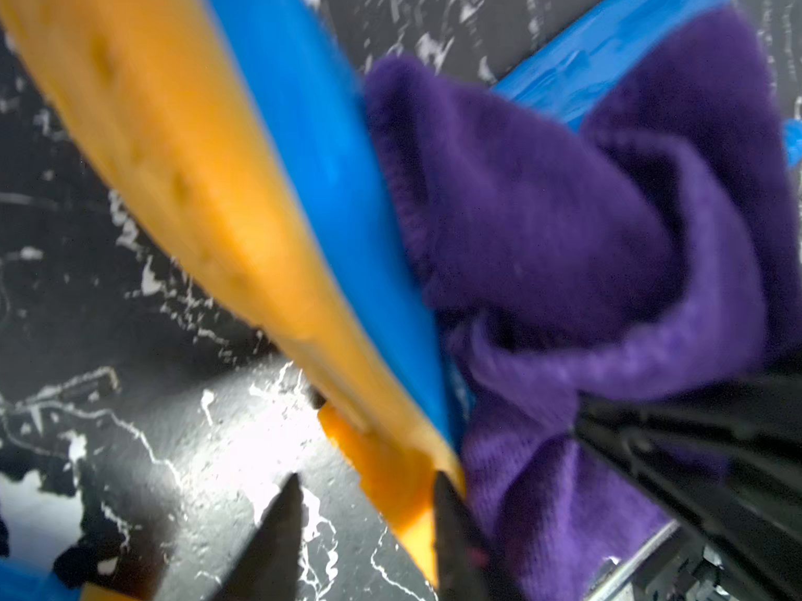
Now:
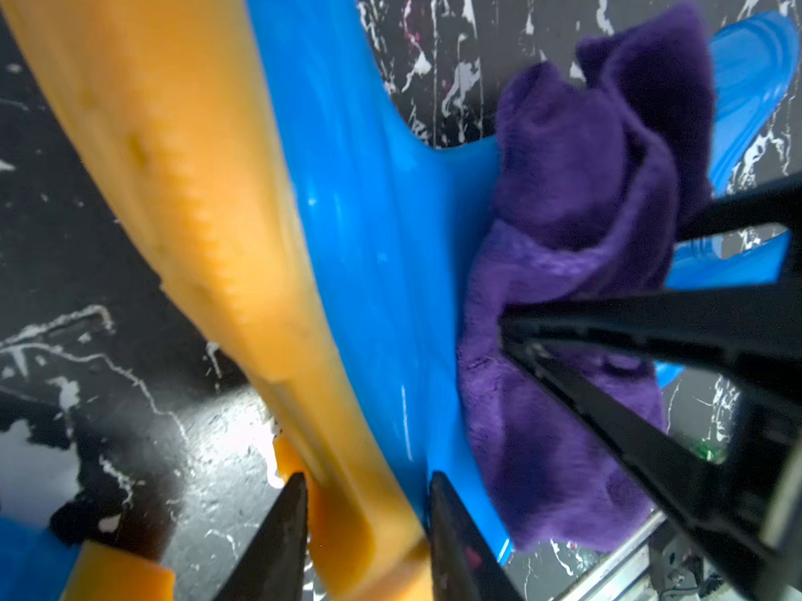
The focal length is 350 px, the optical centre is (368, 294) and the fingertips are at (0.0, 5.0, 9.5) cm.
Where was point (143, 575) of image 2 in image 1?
out of view
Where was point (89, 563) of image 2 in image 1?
out of view
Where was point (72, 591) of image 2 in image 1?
out of view
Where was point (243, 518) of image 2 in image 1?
[231, 559]
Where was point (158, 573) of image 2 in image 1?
out of view
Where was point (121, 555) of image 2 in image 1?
[117, 597]
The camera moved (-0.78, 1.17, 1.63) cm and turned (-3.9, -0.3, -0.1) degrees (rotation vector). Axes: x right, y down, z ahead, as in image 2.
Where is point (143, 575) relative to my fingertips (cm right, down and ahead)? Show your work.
Match in image 1: out of view, so can't triangulate
Depth ≈ 10.2 cm
Right of the camera ≈ -6.6 cm
Down from the camera ≈ 7.7 cm
Offset = (right, down, depth) − fingertips = (-6.6, 7.7, 10.2) − (0.0, 5.0, 9.5) = (-6.6, 2.7, 0.7) cm
Between the fingers? no
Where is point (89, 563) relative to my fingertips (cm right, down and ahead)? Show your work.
Match in image 1: out of view, so can't triangulate
Depth ≈ 9.4 cm
Right of the camera ≈ -7.5 cm
Down from the camera ≈ 6.8 cm
Offset = (right, down, depth) − fingertips = (-7.5, 6.8, 9.4) − (0.0, 5.0, 9.5) = (-7.5, 1.8, -0.1) cm
Between the fingers? no
